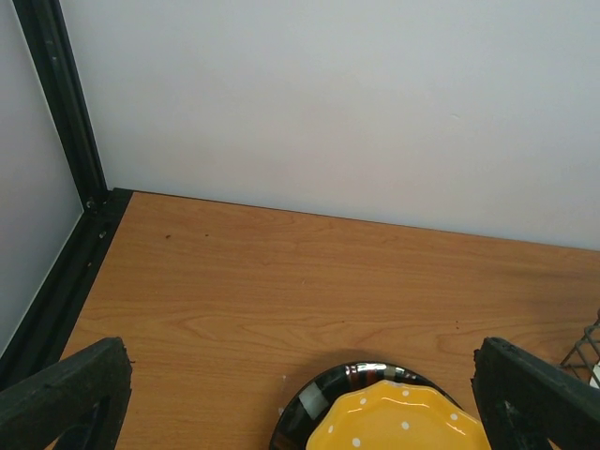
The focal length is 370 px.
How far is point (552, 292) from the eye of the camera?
1.810 ft

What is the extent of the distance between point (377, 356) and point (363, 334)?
0.030 metres

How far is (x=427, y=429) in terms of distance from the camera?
0.353 metres

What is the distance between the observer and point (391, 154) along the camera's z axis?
1.648ft

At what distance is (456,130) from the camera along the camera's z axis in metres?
0.476

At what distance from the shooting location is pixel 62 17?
37.9cm

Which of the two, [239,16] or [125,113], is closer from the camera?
[239,16]

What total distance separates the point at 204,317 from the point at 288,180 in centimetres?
22.6

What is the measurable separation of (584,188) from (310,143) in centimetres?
42.2

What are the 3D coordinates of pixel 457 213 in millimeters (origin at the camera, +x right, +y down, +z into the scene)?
(257, -20, 583)

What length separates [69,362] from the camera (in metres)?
0.076

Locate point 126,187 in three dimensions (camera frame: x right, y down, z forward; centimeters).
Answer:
(-25.5, -5.8, 54.5)

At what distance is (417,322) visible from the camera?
0.468m

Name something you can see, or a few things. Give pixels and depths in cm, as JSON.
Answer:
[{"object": "orange plate", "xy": [404, 421], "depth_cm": 35.5}]

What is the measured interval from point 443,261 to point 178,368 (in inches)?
15.63

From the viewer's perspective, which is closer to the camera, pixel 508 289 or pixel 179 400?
pixel 179 400

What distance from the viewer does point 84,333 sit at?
38.0 cm

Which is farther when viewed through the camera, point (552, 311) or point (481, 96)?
point (552, 311)
